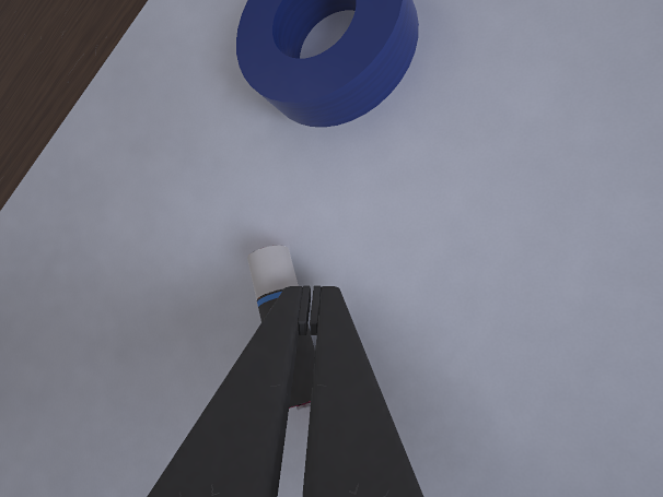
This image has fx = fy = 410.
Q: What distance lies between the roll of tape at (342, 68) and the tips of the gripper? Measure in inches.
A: 2.8
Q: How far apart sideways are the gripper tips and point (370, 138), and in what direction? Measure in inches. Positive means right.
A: +0.7
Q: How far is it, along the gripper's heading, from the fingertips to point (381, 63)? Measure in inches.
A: 1.5
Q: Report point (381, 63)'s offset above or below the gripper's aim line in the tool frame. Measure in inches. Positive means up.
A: +2.4
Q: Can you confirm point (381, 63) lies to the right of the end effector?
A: yes
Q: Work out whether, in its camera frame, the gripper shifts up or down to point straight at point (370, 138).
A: up
